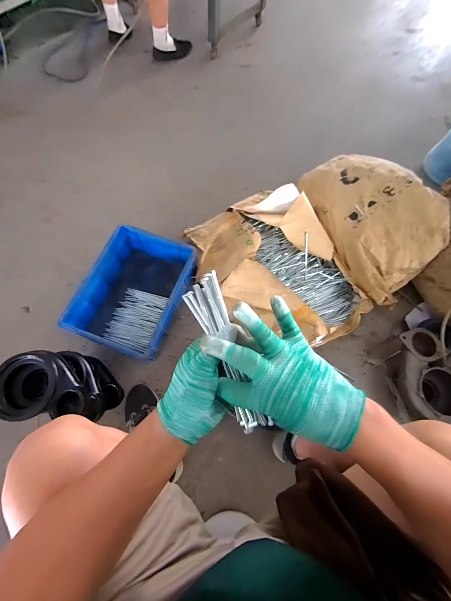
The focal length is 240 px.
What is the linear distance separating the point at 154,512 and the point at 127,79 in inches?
77.63

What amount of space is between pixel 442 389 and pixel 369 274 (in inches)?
16.40

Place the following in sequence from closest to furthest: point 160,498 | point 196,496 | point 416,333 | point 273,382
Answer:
point 273,382, point 160,498, point 196,496, point 416,333

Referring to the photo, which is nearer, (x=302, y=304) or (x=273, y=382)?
(x=273, y=382)

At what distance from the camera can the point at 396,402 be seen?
0.781m

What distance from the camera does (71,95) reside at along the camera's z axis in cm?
131.5

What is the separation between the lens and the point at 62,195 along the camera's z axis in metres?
1.384

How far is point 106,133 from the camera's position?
1440mm

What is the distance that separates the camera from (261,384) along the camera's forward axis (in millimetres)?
253

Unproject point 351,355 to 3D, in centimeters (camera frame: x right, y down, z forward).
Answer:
(45.3, 19.8, 84.7)

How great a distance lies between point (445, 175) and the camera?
103.5 cm

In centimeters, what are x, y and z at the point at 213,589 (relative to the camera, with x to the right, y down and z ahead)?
(-1.4, 34.0, 27.7)

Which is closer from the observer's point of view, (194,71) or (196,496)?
(196,496)

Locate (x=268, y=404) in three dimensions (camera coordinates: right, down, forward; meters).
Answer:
(0.045, 0.110, 0.249)

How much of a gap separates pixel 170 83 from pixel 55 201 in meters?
0.975

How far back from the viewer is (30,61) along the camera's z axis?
120.1cm

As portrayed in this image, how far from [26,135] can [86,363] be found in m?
1.374

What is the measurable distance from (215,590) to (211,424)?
7.58 inches

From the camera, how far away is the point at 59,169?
134.8cm

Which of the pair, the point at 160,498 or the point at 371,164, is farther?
the point at 371,164

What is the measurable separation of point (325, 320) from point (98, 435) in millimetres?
766

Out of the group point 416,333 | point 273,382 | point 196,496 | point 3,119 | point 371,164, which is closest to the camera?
point 273,382

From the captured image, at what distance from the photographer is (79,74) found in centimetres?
131.1
